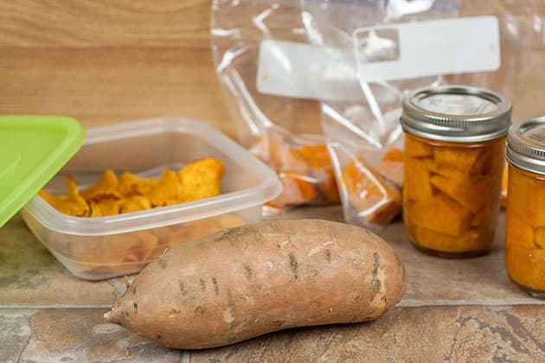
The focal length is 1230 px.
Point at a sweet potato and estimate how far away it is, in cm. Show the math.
Position in the image: (260, 284)
Endpoints: (105, 315), (400, 264)
Size in pixels = √((400 - 105)² + (315 - 264)²) = 299 px
Actual size ≈ 17.8 cm
Depth = focal length × actual size / size in pixels = 1230 × 17.8 / 299 = 73.2 cm
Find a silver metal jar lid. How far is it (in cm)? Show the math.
Position in the image: (456, 113)
Endpoints: (403, 111), (510, 116)
Size in pixels = √((510 - 403)² + (116 - 111)²) = 107 px
Actual size ≈ 7.0 cm
Depth = focal length × actual size / size in pixels = 1230 × 7.0 / 107 = 80.5 cm
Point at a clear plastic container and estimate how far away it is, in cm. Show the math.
Position in the image: (148, 225)
Endpoints: (34, 232), (257, 160)
Size in pixels = √((257 - 34)² + (232 - 160)²) = 234 px
Actual size ≈ 15.8 cm
Depth = focal length × actual size / size in pixels = 1230 × 15.8 / 234 = 83.1 cm
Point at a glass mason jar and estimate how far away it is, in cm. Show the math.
Position in the image: (452, 168)
Endpoints: (449, 257), (458, 85)
Size in pixels = √((458 - 449)² + (257 - 85)²) = 172 px
Actual size ≈ 11.4 cm
Depth = focal length × actual size / size in pixels = 1230 × 11.4 / 172 = 81.5 cm
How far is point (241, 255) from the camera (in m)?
0.727
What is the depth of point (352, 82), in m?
0.942
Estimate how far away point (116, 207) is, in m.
0.850
